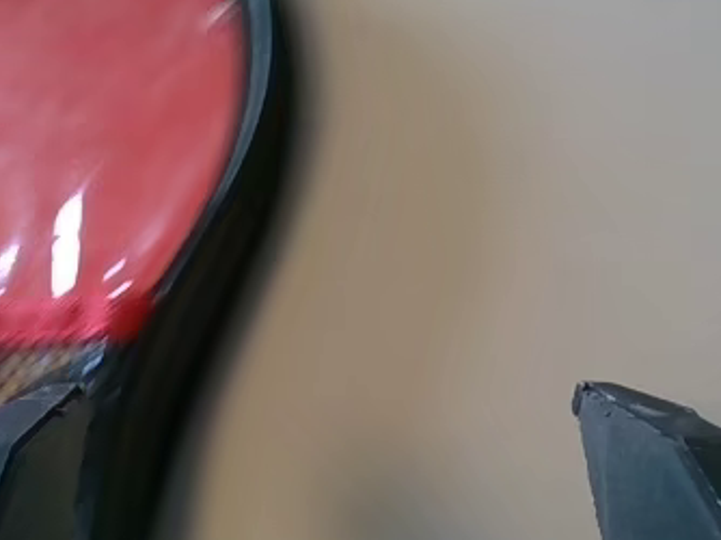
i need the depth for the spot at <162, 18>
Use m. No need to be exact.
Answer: 0.25 meters
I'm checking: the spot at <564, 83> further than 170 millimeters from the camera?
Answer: yes
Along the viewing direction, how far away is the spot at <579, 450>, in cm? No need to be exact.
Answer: 18 centimeters
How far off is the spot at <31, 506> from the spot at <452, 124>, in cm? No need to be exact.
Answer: 17 centimeters
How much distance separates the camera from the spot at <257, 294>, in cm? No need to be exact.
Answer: 22 centimeters
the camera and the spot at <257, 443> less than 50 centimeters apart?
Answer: yes
